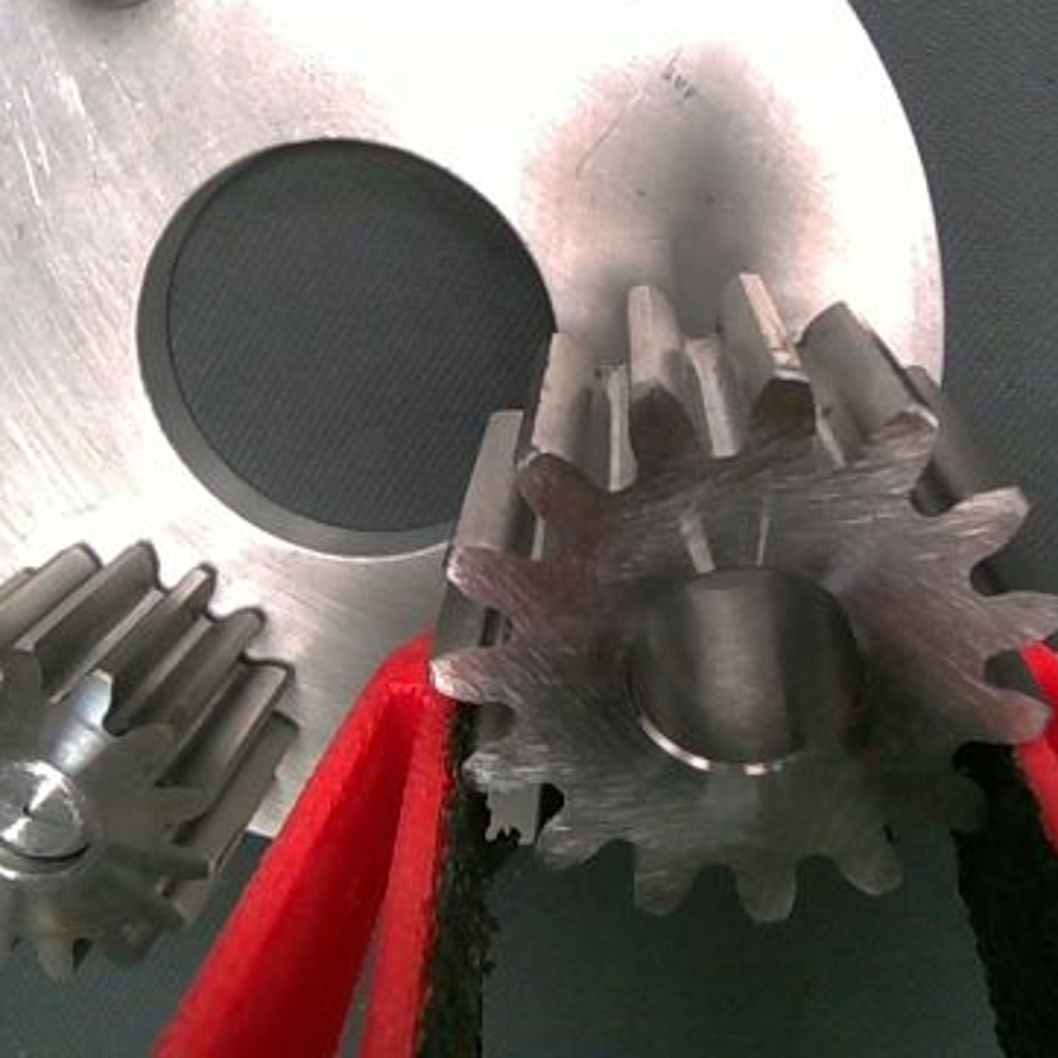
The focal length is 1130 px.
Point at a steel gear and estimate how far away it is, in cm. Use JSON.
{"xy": [732, 647], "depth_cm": 7.4}
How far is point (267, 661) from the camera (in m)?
0.144
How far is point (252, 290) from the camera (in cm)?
13.7
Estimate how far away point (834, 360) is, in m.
0.082
